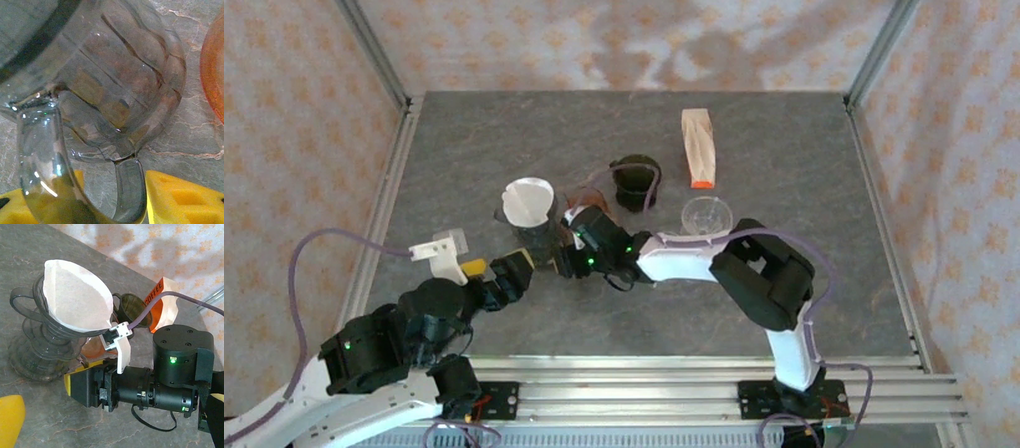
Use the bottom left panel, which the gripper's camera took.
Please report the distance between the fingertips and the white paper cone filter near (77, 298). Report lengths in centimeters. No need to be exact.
It's 15 cm.
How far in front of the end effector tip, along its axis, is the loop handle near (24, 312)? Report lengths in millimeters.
Roughly 141 mm.
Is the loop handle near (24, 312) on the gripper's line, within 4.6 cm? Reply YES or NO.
NO
